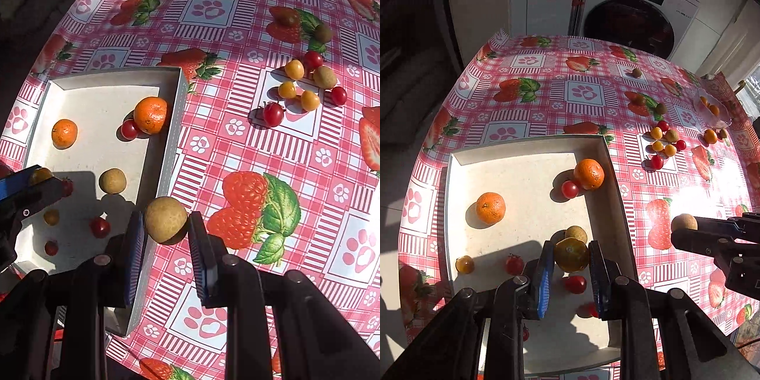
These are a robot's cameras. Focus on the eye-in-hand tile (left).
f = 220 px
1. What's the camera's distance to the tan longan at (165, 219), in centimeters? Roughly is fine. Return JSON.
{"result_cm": 11}
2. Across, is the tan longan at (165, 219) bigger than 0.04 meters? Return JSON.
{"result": false}
